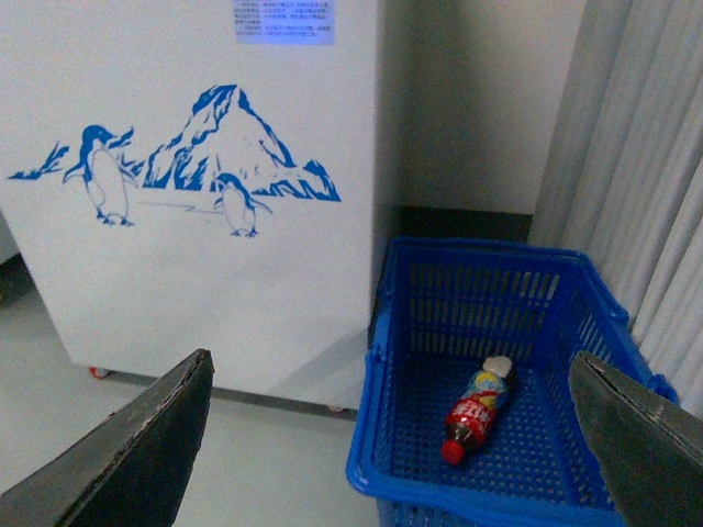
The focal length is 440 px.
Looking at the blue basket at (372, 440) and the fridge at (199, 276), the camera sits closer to the blue basket.
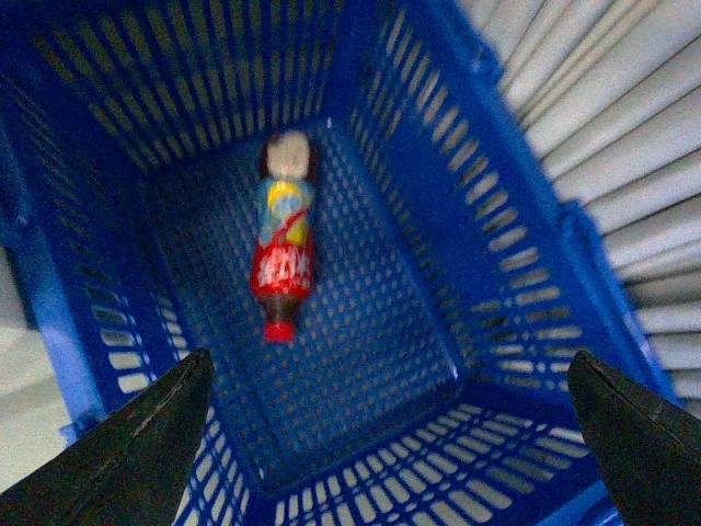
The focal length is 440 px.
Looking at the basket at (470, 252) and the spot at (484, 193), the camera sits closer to the spot at (484, 193).
